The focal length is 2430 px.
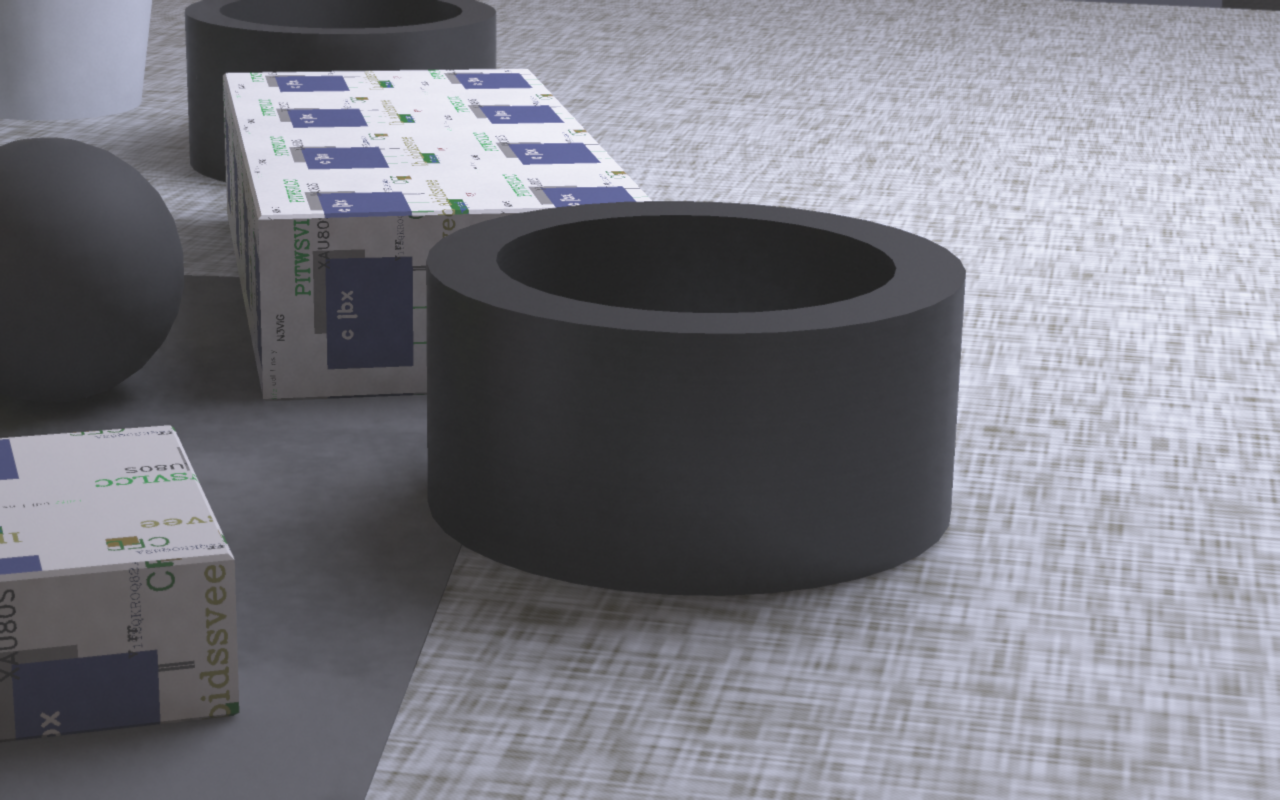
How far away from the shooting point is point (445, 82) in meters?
0.68

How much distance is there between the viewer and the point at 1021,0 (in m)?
1.16

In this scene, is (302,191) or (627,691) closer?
(627,691)

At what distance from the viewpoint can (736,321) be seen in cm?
42.2

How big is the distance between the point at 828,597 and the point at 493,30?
371mm

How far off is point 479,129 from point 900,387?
21.2 cm

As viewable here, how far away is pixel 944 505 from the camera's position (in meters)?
0.46

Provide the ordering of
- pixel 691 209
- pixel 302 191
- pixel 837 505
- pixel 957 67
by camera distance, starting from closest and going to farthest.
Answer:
pixel 837 505
pixel 691 209
pixel 302 191
pixel 957 67

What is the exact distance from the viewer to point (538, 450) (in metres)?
0.43

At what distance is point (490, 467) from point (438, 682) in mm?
57

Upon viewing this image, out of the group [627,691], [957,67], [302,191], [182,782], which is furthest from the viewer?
[957,67]

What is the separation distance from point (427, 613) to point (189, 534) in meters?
0.06

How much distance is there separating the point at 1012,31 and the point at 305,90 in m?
0.49

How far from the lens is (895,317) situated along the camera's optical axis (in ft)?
1.40

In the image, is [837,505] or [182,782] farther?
[837,505]

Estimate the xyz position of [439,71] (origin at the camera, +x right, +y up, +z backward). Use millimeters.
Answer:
(-57, 94, -694)

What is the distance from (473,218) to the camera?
1.732 feet

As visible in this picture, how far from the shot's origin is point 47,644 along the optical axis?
36.4 cm

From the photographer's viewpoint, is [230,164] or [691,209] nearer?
[691,209]

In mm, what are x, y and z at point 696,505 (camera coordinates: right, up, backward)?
(10, -18, -424)

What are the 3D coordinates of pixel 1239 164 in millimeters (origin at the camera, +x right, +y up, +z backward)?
(198, 78, -802)

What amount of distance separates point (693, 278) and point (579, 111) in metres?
0.37

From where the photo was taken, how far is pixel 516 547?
0.44 metres
